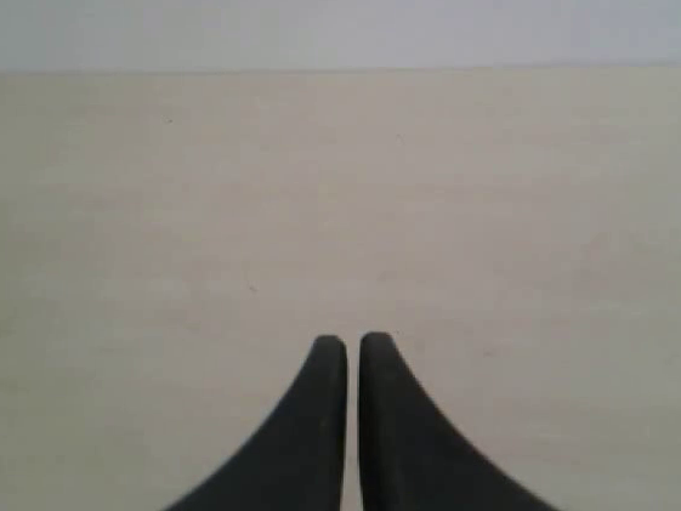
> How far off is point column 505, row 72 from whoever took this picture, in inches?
Roughly 26 in
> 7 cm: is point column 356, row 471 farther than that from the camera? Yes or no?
Yes
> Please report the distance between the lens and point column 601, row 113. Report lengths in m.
Roughly 0.56 m
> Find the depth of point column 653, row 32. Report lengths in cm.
Roughly 62 cm
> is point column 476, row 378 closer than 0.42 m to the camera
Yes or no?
Yes
